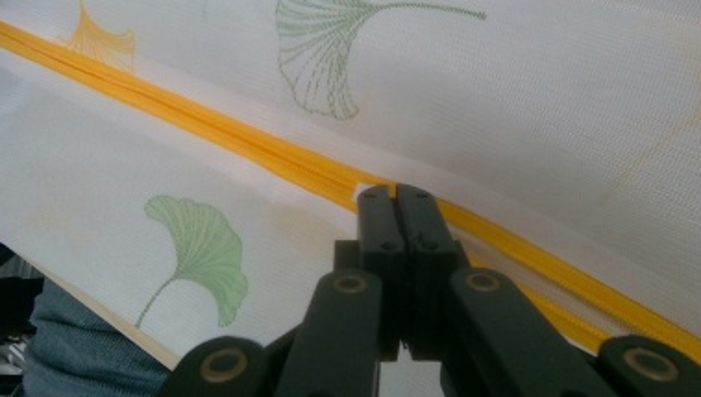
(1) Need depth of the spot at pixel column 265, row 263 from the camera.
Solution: 14.0 centimeters.
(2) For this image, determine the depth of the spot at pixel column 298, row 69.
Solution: 14.0 centimeters.
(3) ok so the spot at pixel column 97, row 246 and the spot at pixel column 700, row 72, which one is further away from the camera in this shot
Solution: The spot at pixel column 97, row 246.
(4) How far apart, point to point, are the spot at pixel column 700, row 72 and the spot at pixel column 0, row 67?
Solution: 27.8 centimeters.
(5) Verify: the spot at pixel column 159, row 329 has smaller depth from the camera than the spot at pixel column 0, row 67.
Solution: Yes.
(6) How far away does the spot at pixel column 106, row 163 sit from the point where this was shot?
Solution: 17.2 centimeters.
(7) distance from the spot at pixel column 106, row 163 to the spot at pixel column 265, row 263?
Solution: 9.0 centimeters.
